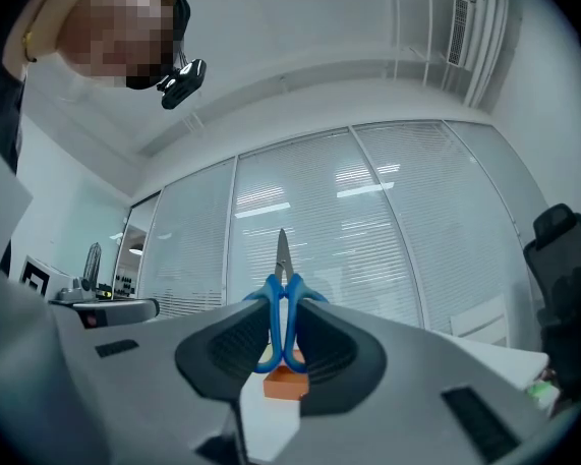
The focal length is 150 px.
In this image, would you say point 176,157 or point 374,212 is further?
point 176,157

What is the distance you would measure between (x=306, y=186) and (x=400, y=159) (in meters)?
0.720

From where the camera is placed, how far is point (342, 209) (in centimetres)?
89.5

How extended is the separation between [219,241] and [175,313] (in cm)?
64.9

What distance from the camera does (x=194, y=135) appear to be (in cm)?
174.6

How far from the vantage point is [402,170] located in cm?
87.6

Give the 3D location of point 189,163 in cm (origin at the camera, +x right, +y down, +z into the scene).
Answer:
(-116.1, -79.7, 147.5)

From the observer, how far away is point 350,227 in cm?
84.7

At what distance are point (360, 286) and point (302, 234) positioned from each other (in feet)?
1.393

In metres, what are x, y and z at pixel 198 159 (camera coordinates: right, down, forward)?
(-1.019, -0.816, 1.447)

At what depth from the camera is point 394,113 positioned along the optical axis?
1.063 m

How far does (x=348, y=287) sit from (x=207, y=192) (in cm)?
129.1

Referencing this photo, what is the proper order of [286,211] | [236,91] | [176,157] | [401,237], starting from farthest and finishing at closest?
[176,157] > [236,91] > [286,211] > [401,237]

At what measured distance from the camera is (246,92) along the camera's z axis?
1.540 m

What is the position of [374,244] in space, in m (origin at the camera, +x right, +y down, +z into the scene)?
(0.458, 0.068, 0.780)

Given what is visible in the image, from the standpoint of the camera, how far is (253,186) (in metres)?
1.123

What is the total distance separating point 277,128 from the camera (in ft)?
4.272

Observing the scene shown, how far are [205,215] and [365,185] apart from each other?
1.198m

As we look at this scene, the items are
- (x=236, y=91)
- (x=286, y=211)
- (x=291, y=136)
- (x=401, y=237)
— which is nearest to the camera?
(x=401, y=237)

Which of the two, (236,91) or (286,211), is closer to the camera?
(286,211)

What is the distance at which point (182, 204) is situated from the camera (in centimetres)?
124.9

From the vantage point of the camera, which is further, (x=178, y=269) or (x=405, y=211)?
(x=178, y=269)

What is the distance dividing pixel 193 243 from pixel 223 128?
4.860 ft
